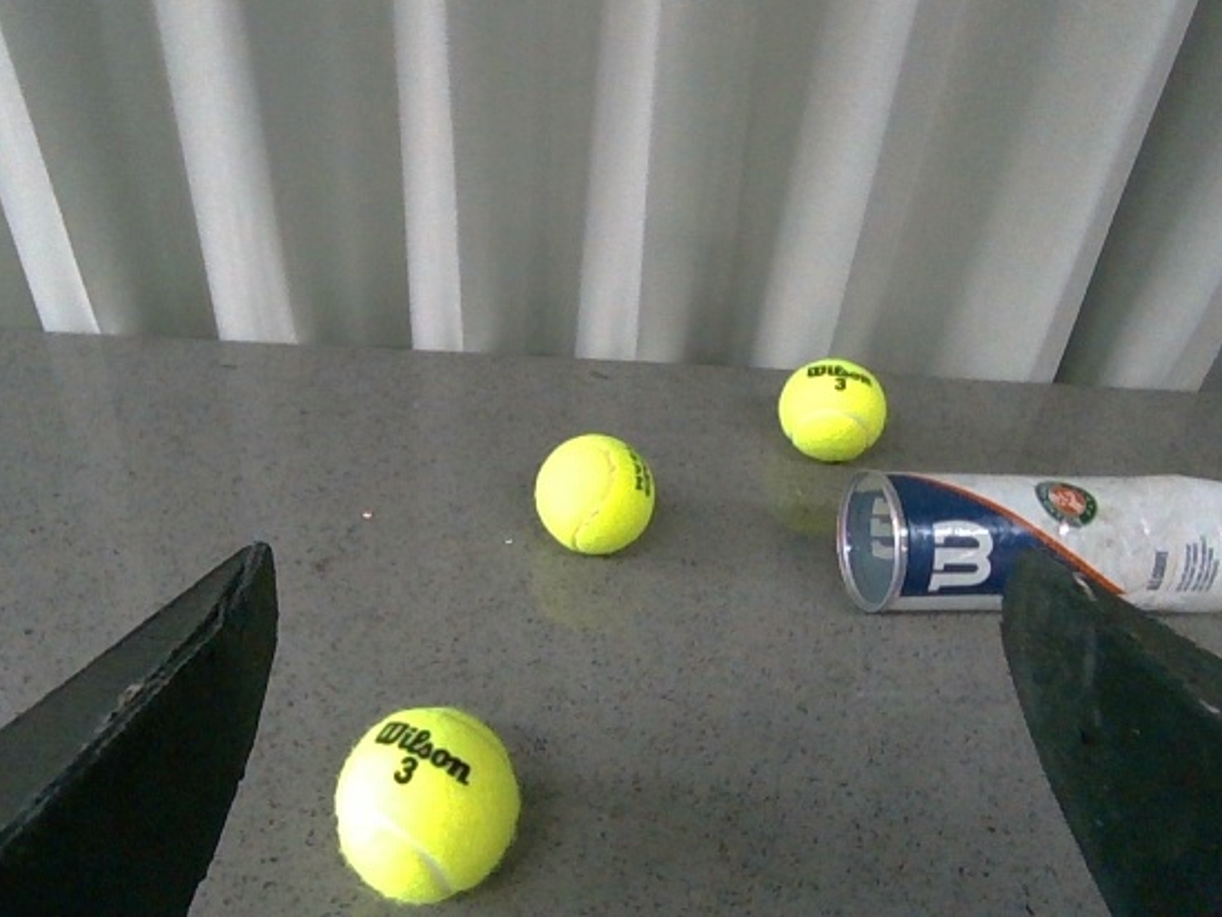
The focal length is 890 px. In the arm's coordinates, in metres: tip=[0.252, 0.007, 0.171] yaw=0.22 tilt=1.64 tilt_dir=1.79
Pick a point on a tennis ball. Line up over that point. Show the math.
Tennis ball: at (426, 795)
Spot straight below the gripper: below the image
Error right in the image ≈ -0.046 m
Error up in the image ≈ 0.132 m
Image right, in the arm's axes = (cos(yaw), sin(yaw)) = (cos(0.22), sin(0.22)) = (0.976, 0.218)
Image up, in the arm's axes = (-sin(yaw), cos(yaw)) = (-0.218, 0.976)
Move = error right · image right + error up · image up = -0.046 · (0.976, 0.218) + 0.132 · (-0.218, 0.976) = (-0.074, 0.119) m
Goal = tip + move = (0.252, 0.007) + (-0.074, 0.119) = (0.178, 0.126) m
Length of the move = √((-0.074)² + 0.119²) = 0.140 m
Lined up already (within 0.02 m)? 0.140 ≥ 0.02, so no
